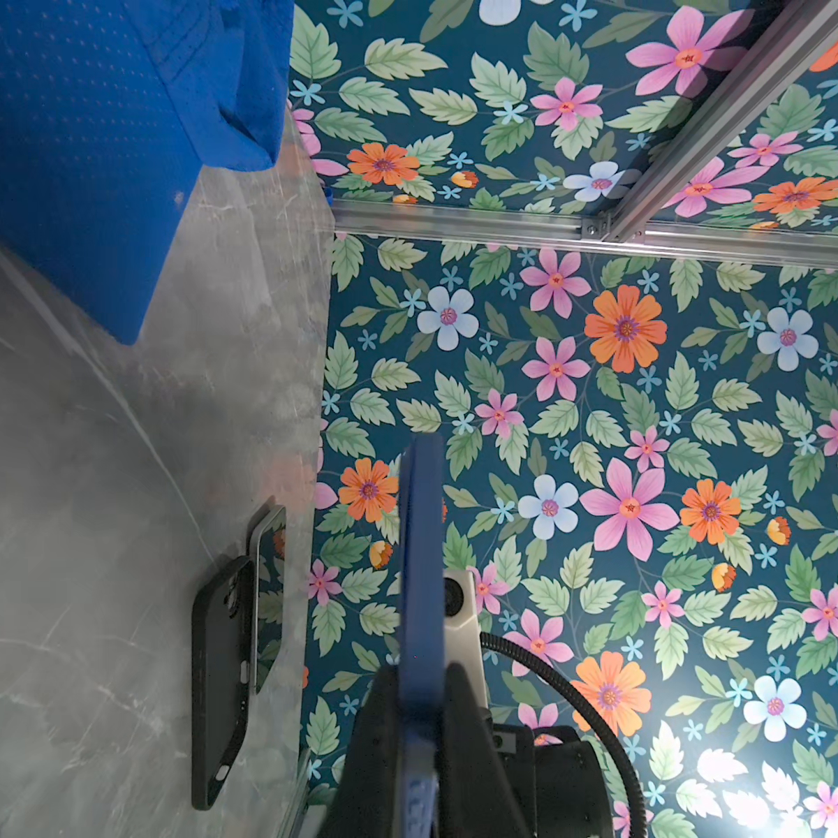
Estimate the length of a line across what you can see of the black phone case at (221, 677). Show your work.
True size ≈ 16.1 cm
Edge pixels: (217, 794), (225, 568)
Apparent size = √((225 − 217)² + (794 − 568)²) = 226 px
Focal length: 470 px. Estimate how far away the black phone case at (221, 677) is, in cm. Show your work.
Depth = focal length × true size ÷ apparent size = 470 × 16.1 ÷ 226 = 33.5 cm
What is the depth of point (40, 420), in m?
0.17
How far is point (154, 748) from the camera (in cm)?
26.4
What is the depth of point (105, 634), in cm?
21.4
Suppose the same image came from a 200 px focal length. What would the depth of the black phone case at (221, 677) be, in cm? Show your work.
Depth = focal length × true size ÷ apparent size = 200 × 16.1 ÷ 226 = 14.2 cm
